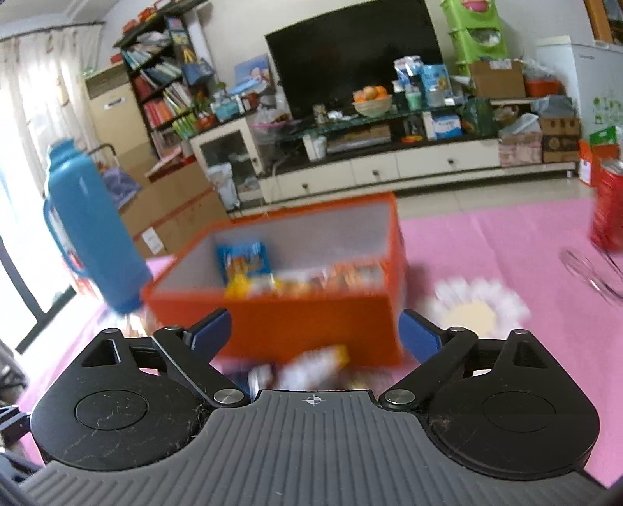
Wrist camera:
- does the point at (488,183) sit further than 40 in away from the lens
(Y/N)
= Y
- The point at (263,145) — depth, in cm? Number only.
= 173.6
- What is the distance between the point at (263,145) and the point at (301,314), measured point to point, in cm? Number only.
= 168.4
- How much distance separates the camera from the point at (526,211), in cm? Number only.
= 38.8
